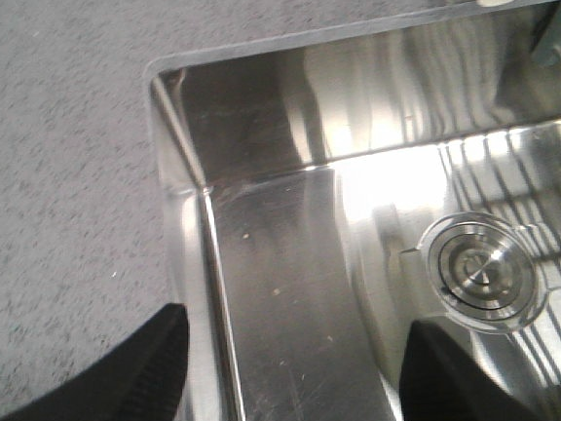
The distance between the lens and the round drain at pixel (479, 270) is 545 mm.
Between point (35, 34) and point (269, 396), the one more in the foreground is point (35, 34).
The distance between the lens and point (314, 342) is 494 mm.
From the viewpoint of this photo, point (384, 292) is 519 mm away.
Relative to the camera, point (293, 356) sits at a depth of 488 mm.
